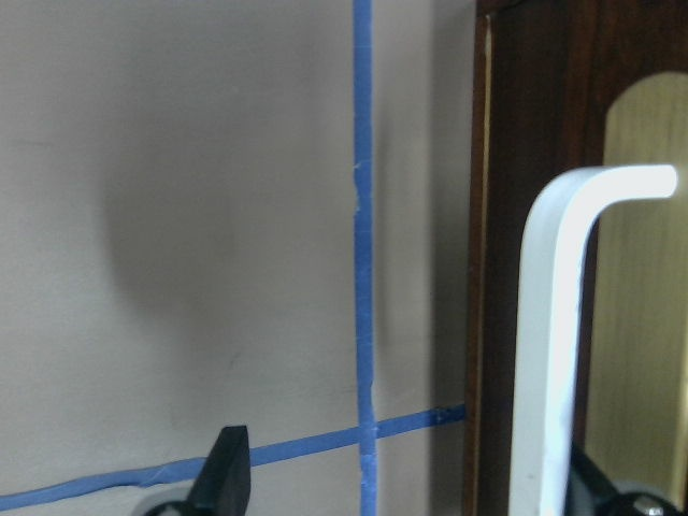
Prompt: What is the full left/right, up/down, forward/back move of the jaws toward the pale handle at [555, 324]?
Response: right by 4.2 centimeters, then up by 4.4 centimeters, then back by 2.6 centimeters

